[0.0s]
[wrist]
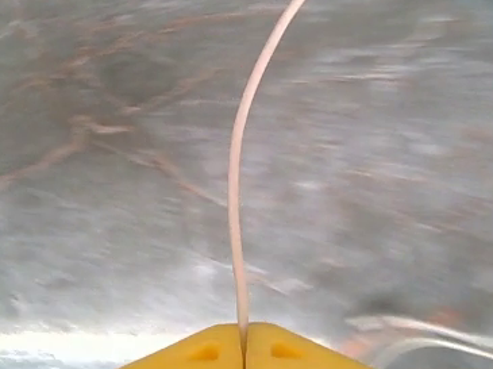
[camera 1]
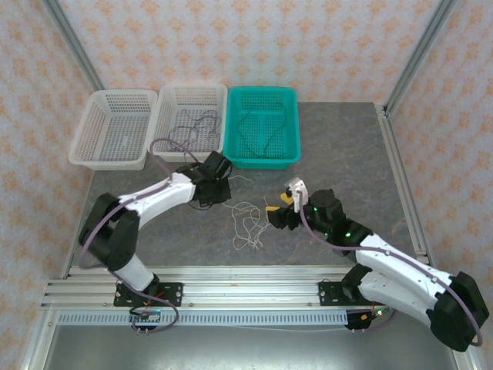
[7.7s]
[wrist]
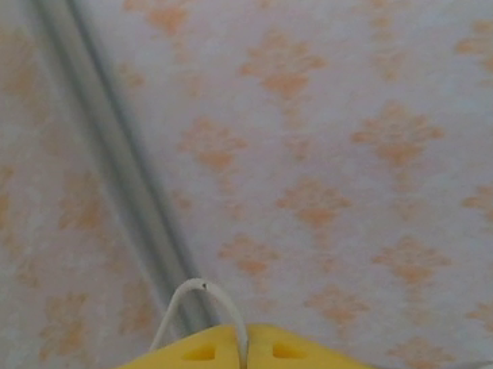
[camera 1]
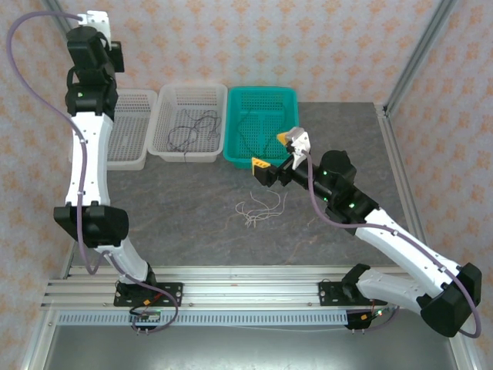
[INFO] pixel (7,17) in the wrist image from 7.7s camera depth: 13.5 inches
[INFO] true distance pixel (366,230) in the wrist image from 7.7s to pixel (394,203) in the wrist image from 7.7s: 1.5 inches
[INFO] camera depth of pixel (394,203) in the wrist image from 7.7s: 16.1 inches
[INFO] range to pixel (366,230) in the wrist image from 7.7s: 17.0 inches
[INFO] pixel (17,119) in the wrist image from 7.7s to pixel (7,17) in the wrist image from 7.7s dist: 2.7 inches
